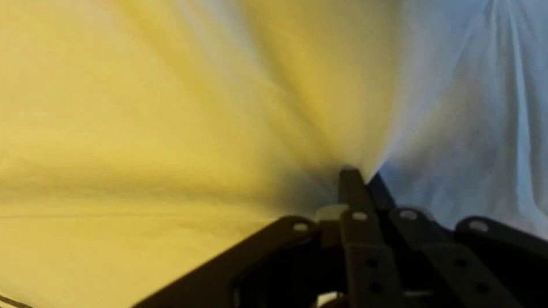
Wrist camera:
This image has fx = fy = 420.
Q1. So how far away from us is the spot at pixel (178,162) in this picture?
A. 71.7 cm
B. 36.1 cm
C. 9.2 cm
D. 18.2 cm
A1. D

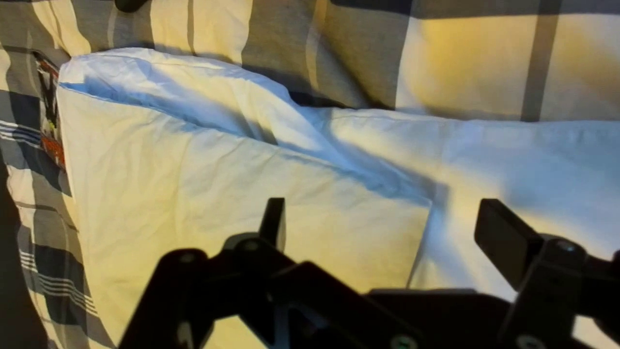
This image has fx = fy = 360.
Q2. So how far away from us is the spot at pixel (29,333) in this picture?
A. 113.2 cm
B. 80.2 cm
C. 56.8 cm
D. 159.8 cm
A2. A

